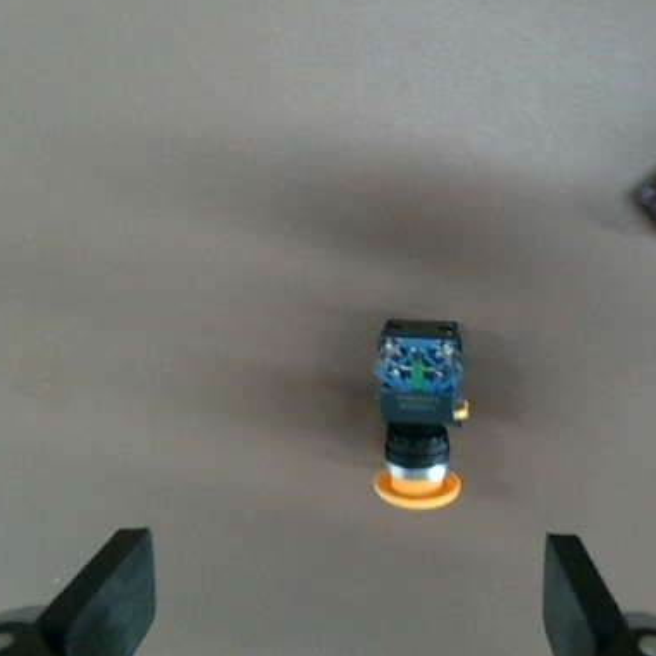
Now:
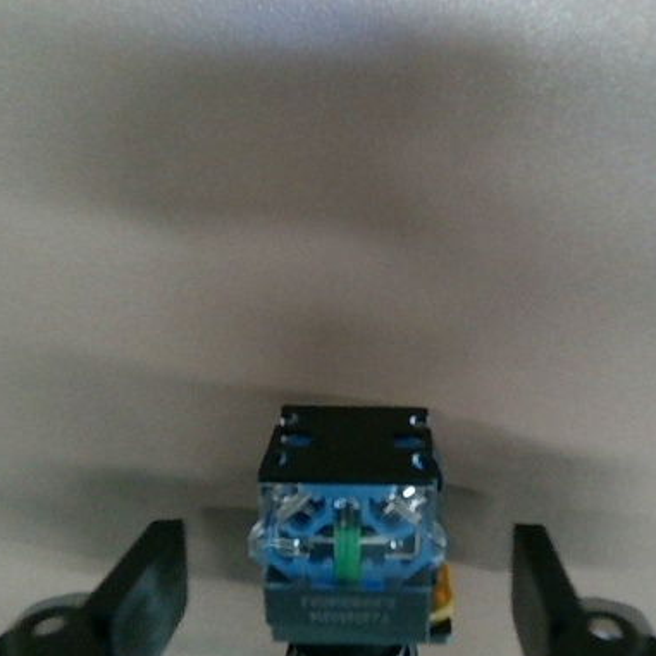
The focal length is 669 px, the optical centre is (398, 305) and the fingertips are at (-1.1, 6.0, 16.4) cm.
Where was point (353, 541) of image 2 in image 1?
[420, 368]
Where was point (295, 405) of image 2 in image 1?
[393, 319]
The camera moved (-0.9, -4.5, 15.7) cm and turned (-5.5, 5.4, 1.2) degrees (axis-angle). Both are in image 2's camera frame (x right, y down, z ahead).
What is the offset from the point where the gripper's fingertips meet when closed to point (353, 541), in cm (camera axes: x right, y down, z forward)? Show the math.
Match in image 1: (420, 368)
Lens distortion: small
With the camera's turn undone = (420, 368) rotated by (5.5, -5.4, -1.2) degrees = (358, 304)
Disparity in y = 304 - 541 = -237 px
Pixels from centre = 304 - 305 = -1 px
Depth = (focal length * move down - pixels from centre * move ahead) / disparity = (669 * (-4.5) - (-1) * 15.7) / (-237) = (-3010.5 - (-15.7)) / (-237) = -2994.8 / (-237) = 12.6 cm
Right of the camera = (x - centre x) * depth / focal length = (353 - 398) * 12.6 / 669 = -0.8 cm
Down from the camera = (y - centre y) * depth / focal length = (541 - 305) * 12.6 / 669 = 4.4 cm
Offset = (right, down, depth) - fingertips = (-0.8, 4.4, 12.6) - (-1.1, 6.0, 16.4) = (0.3, -1.6, -3.8) cm
Between the fingers? no
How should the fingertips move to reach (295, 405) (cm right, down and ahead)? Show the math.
Match in image 1: (393, 319)
Lens distortion: small
With the camera's turn undone = (393, 319) rotated by (5.5, -5.4, -1.2) degrees = (329, 255)
Disparity in y = 255 - 405 = -150 px
Pixels from centre = 255 - 305 = -50 px
Depth = (focal length * move down - pixels from centre * move ahead) / disparity = (669 * (-4.5) - (-50) * 15.7) / (-150) = (-3010.5 - (-785)) / (-150) = -2225.5 / (-150) = 14.8 cm
Right of the camera = (x - centre x) * depth / focal length = (295 - 398) * 14.8 / 669 = -2.3 cm
Down from the camera = (y - centre y) * depth / focal length = (405 - 305) * 14.8 / 669 = 2.2 cm
Offset = (right, down, depth) - fingertips = (-2.3, 2.2, 14.8) - (-1.1, 6.0, 16.4) = (-1.2, -3.8, -1.6) cm
Between the fingers? no
